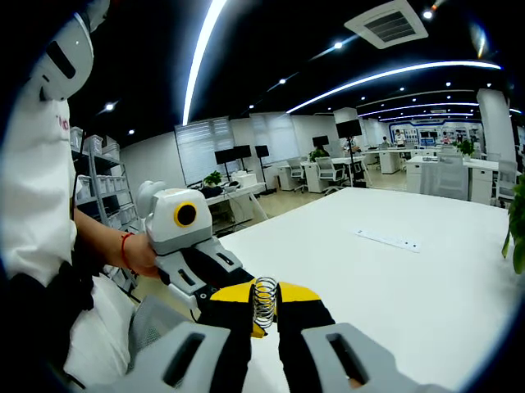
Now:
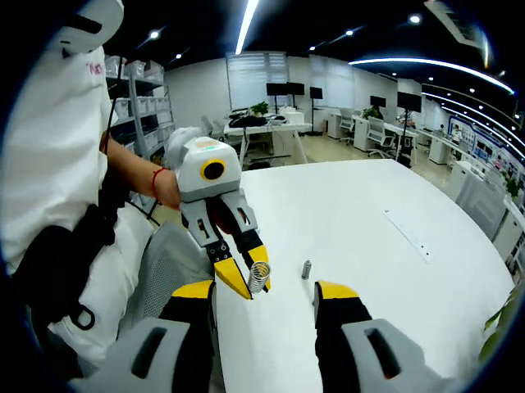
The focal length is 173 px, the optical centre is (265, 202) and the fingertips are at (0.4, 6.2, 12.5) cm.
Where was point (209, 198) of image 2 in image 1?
[185, 249]
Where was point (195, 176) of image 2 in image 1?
[169, 222]
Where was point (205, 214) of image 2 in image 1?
[185, 264]
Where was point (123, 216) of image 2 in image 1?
[99, 284]
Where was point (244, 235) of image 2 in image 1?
[232, 274]
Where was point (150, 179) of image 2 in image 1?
[119, 245]
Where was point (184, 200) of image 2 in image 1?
[159, 253]
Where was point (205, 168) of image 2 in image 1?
[178, 211]
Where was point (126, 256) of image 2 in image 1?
[110, 327]
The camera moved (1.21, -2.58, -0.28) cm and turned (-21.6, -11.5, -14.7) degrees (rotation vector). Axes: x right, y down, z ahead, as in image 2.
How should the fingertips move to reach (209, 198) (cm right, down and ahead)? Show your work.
In image 1: (185, 249)
Lens distortion: too large to triangulate
Estimated depth ≈ 20.6 cm
Right of the camera ≈ -6.9 cm
Down from the camera ≈ -0.5 cm
Offset = (right, down, depth) - fingertips = (-6.9, -0.5, 20.6) - (0.4, 6.2, 12.5) = (-7.3, -6.7, 8.1) cm
Between the fingers? no
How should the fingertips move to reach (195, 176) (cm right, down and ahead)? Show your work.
In image 1: (169, 222)
Lens distortion: too large to triangulate
Estimated depth ≈ 17.0 cm
Right of the camera ≈ -7.4 cm
Down from the camera ≈ -2.8 cm
Offset = (right, down, depth) - fingertips = (-7.4, -2.8, 17.0) - (0.4, 6.2, 12.5) = (-7.8, -9.0, 4.5) cm
Between the fingers? no
